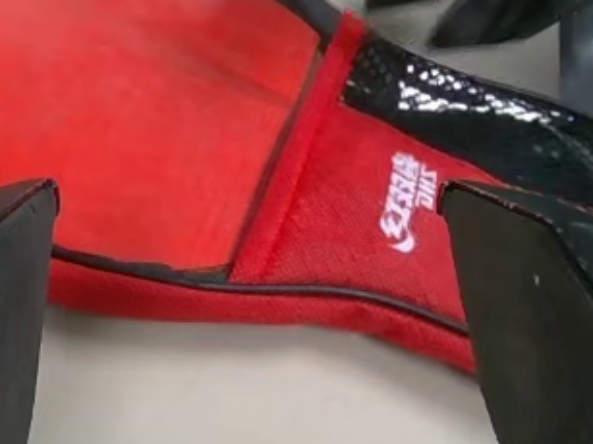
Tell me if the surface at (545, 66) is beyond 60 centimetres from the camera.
No
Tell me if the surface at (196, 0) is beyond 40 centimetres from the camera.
No
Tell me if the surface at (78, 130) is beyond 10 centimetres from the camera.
Yes
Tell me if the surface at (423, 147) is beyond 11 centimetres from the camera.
Yes
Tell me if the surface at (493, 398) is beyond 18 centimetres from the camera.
No
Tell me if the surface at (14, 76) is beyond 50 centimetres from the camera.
No
